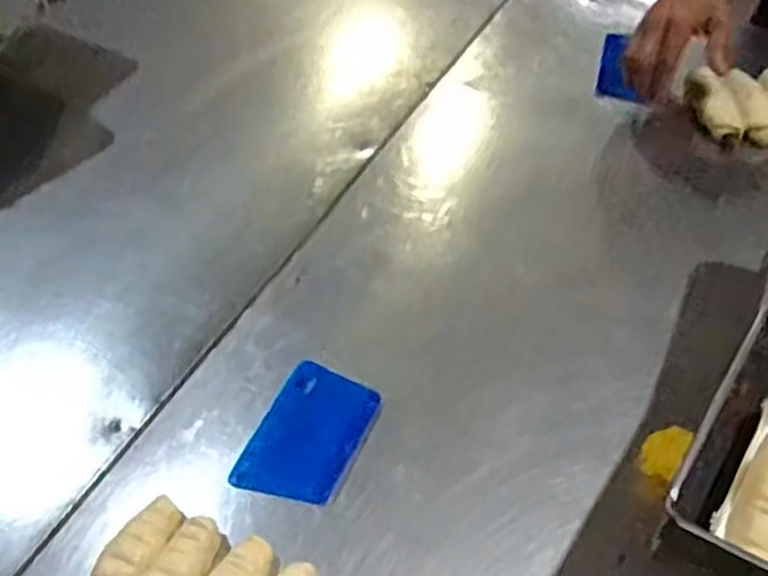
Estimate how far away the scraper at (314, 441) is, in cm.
68.7
